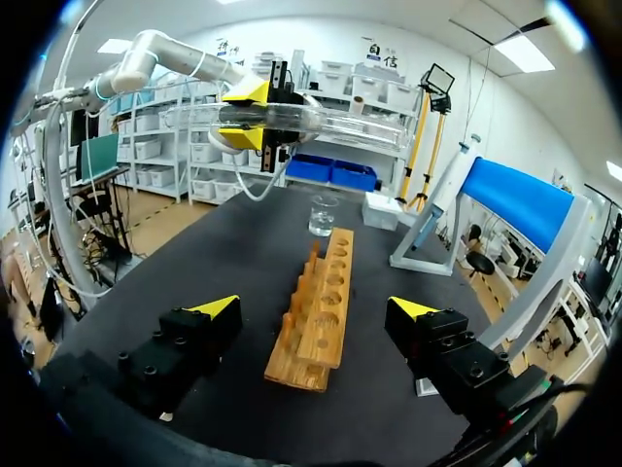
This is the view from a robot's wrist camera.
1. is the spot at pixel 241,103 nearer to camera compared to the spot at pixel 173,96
Yes.
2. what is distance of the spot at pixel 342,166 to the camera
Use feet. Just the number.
7.2
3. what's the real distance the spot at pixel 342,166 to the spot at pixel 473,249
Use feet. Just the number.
5.8
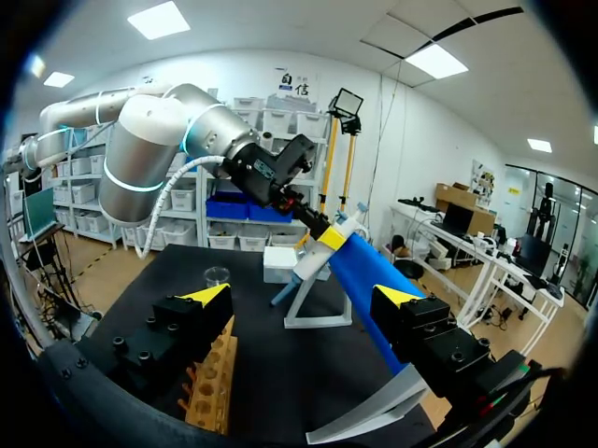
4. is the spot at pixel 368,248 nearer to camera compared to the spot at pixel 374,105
Yes.
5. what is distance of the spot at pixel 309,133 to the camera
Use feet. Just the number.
5.7
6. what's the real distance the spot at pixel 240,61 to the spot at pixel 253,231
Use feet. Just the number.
7.2
